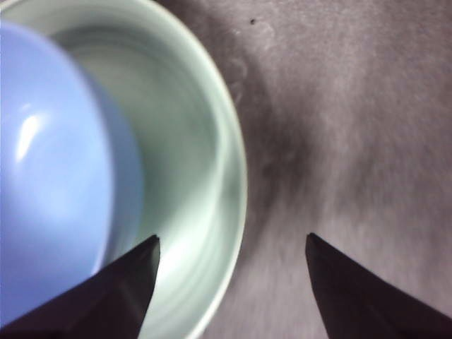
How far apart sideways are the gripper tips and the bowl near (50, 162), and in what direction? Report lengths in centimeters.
The arm's lateral step to align the jaws with the bowl near (50, 162) is 10.5 centimeters left.
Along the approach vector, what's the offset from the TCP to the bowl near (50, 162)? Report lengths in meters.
The remaining forward travel before the fingers are even with the bowl near (50, 162) is 0.070 meters.
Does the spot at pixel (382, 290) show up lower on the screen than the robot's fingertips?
Yes.
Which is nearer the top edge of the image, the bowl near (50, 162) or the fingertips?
The bowl near (50, 162) is closer to the top edge than the fingertips.
